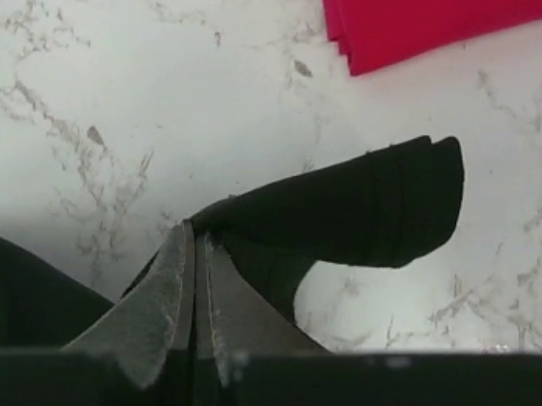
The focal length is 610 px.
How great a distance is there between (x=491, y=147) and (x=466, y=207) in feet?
0.107

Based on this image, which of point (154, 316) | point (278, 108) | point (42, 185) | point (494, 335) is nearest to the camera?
point (154, 316)

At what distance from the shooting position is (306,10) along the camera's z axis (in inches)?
13.43

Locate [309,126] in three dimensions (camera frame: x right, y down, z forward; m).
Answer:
(0.020, -0.041, 0.327)

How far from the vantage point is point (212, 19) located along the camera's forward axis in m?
0.353

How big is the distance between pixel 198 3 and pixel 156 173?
107 mm

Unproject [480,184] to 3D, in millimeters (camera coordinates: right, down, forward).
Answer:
(99, -10, 303)

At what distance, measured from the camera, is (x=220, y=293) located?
10.2 centimetres

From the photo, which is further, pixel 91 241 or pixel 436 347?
pixel 91 241

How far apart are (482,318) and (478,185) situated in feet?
0.202

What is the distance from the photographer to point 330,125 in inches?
12.78

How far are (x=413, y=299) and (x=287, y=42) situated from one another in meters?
0.152

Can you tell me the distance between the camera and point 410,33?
29.9 cm

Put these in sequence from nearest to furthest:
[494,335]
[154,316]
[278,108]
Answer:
1. [154,316]
2. [494,335]
3. [278,108]

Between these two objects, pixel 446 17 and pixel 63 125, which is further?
pixel 63 125

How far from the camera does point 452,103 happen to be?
12.35 inches

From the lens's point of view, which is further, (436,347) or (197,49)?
(197,49)

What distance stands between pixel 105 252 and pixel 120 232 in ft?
0.047

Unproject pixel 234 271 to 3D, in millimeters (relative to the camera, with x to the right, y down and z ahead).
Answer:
(-7, 13, 115)

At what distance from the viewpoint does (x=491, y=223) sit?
299 mm

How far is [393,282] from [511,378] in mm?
273

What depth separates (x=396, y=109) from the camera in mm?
319

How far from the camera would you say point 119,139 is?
350 mm
